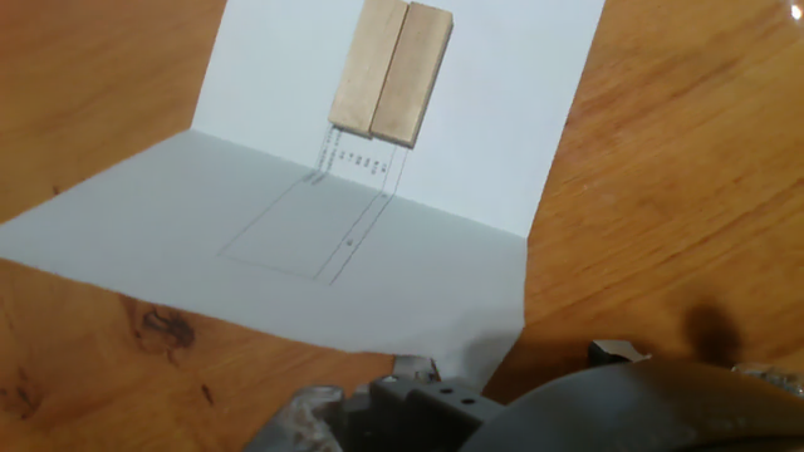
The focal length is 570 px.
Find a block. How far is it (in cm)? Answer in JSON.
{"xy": [367, 55], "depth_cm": 31.9}
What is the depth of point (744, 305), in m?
0.312
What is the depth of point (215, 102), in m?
0.341
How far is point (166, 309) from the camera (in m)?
0.343
